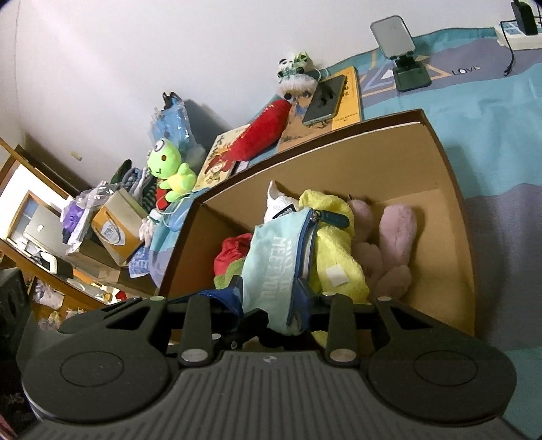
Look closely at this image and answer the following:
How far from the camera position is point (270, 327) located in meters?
0.184

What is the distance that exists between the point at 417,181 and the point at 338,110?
0.810ft

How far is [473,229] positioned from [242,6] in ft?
2.004

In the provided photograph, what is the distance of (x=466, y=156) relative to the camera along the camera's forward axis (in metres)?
0.227

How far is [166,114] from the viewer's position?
0.701 metres

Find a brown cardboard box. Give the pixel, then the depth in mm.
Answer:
(451, 190), 139 mm

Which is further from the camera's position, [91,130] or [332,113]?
[91,130]

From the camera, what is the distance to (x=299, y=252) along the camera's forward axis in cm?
18.8

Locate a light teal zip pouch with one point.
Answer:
[274, 257]

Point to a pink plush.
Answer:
[396,237]

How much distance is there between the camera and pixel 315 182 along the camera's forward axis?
0.946 feet

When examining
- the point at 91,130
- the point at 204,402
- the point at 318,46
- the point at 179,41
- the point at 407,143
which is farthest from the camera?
the point at 91,130

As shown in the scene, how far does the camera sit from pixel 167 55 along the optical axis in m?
0.567

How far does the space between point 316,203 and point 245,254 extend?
116 mm

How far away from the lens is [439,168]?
0.182 m

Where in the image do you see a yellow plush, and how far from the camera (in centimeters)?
(335, 244), 18.1 centimeters

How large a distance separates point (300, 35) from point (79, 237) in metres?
1.058

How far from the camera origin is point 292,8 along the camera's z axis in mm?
403

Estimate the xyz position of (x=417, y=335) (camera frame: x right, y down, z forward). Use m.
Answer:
(0.045, 0.036, 0.063)

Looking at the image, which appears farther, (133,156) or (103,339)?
(133,156)

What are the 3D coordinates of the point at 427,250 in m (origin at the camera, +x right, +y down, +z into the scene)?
(0.155, 0.029, 0.214)
